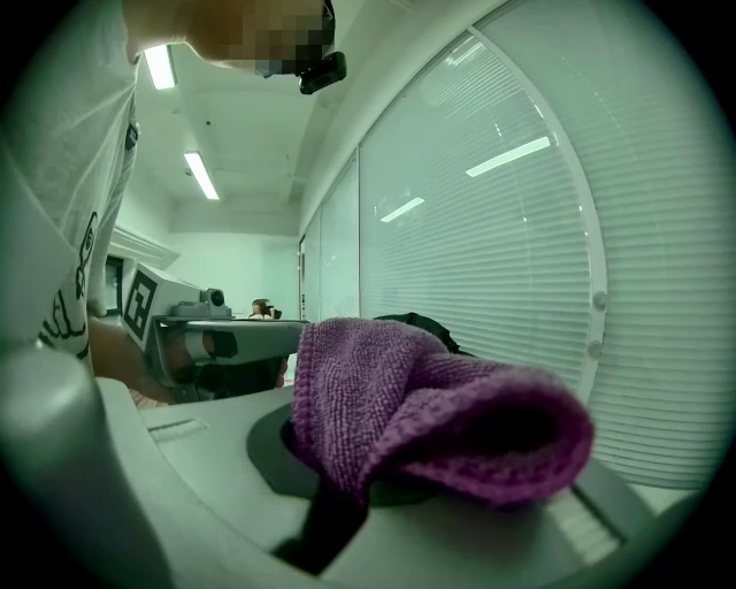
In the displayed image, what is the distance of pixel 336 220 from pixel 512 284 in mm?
1568

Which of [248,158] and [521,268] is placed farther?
[248,158]

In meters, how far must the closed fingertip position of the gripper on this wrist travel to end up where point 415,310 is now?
0.674

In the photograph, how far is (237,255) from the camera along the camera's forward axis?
11.078ft

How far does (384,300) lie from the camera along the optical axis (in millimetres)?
943

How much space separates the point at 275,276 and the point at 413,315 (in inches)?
153.70

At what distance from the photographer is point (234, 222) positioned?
332.7 centimetres

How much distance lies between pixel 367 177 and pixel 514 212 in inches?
39.10

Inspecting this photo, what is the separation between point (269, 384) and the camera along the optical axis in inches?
5.85

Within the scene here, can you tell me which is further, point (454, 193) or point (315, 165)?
point (315, 165)

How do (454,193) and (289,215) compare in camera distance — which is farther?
(289,215)

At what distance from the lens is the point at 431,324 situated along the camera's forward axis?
1.639 ft

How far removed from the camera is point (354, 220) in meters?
1.263

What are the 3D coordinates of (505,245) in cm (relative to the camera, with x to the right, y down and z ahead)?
(40.6, -12.2, 41.0)

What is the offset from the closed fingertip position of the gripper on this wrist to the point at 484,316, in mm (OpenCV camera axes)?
(381, 35, 364)

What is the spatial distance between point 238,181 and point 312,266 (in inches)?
100.25

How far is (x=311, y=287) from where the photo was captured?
2.681 m

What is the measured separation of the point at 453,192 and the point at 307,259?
108.21 inches

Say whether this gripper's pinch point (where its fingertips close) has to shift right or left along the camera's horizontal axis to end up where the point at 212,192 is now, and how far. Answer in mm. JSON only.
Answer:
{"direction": "left", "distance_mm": 2537}

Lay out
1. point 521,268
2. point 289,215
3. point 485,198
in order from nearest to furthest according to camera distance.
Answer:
point 521,268 → point 485,198 → point 289,215

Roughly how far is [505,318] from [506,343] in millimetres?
73

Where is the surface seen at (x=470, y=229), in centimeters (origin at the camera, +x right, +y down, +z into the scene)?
(35.4, -19.4, 50.5)

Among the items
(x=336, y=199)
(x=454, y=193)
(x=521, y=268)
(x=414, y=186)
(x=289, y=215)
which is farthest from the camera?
(x=289, y=215)

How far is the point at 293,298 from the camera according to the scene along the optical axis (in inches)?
155.92

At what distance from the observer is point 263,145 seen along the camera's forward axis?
6.705ft

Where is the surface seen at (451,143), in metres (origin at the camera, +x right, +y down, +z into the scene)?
(0.344, -0.568, 0.520)

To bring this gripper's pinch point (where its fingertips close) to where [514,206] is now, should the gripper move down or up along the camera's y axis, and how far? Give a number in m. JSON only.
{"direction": "up", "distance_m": 0.284}
